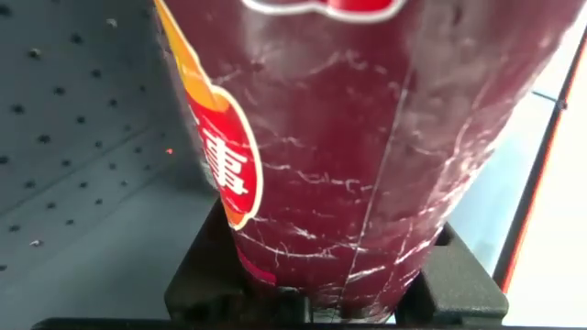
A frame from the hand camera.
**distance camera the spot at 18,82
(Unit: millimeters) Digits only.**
172

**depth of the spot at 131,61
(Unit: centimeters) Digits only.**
21.7

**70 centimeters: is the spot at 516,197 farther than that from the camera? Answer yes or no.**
no

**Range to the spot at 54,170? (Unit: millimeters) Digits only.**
211

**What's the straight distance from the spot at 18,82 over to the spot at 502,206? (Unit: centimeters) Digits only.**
38.6

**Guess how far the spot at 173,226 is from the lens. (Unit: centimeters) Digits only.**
25.9

